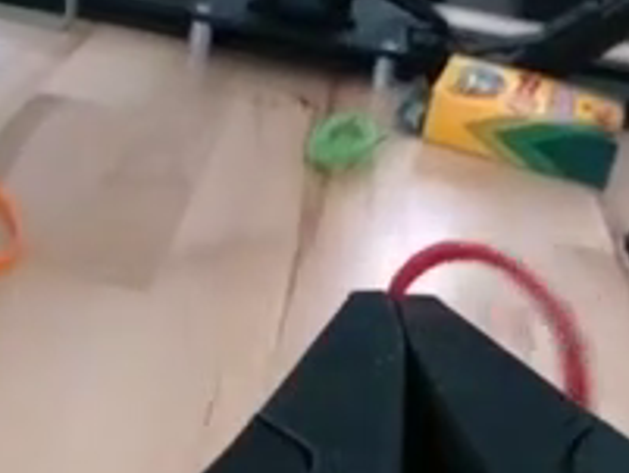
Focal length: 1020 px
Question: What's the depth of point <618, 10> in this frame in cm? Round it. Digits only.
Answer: 57

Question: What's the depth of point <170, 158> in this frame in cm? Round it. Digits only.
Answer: 45

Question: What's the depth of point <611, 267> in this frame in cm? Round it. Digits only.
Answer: 44

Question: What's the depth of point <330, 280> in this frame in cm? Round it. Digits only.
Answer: 39

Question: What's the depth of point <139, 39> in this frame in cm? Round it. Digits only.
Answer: 58

